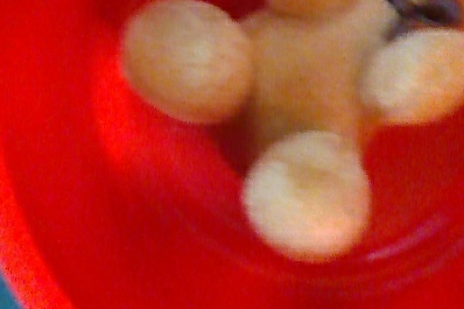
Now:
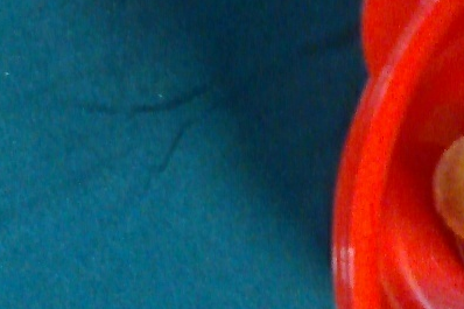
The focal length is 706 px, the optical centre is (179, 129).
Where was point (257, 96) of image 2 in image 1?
hidden
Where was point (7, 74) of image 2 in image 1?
out of view
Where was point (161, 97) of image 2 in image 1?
out of view
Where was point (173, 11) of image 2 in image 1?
out of view
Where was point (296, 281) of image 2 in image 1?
hidden
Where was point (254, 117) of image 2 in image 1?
hidden
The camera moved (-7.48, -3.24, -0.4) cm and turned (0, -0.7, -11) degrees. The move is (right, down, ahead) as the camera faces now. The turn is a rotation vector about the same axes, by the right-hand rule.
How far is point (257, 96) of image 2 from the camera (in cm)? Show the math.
In image 1: hidden, so can't triangulate
Estimated depth ≈ 24.0 cm
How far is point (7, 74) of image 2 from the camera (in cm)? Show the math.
In image 1: out of view, so can't triangulate
Estimated depth ≈ 24.3 cm
